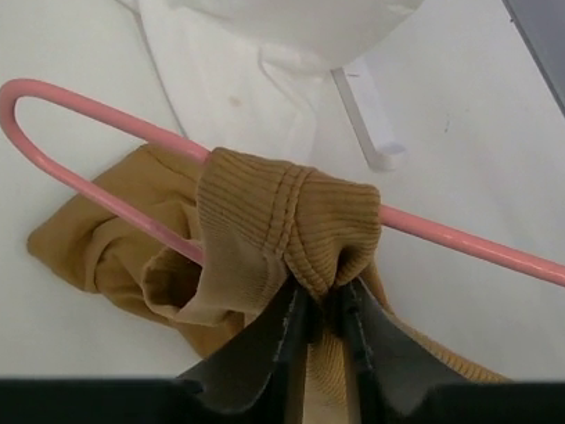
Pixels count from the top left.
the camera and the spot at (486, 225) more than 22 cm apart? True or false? true
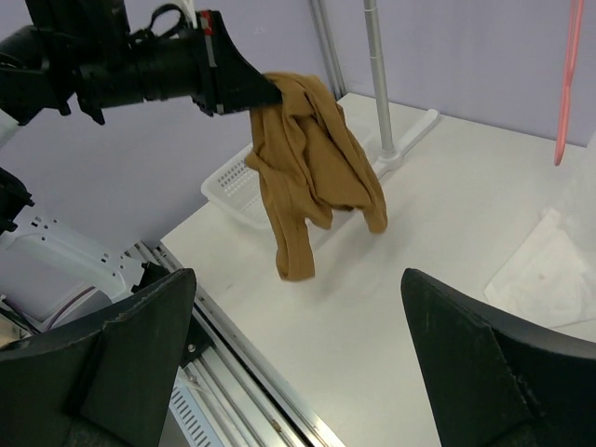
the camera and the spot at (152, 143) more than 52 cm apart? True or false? true
